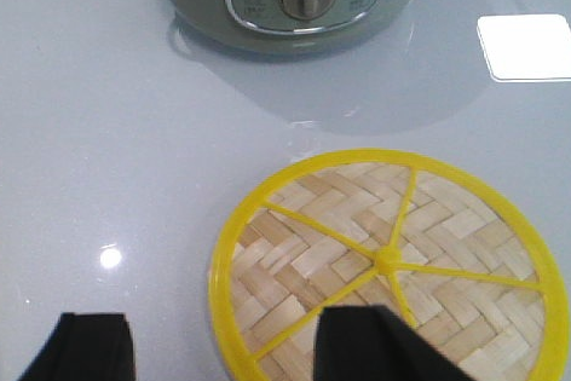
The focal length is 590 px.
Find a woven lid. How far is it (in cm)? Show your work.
Position in the image: (399, 230)
Edge pixels: (213, 325), (551, 260)
Apparent size = √((551 − 213)² + (325 − 260)²) = 344 px
Physical size ≈ 21.9 cm
Distance from the camera = focal length × physical size / apparent size = 590 × 21.9 / 344 = 37.6 cm
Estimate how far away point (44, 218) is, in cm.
45.1
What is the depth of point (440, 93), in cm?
49.7
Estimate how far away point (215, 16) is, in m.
0.492
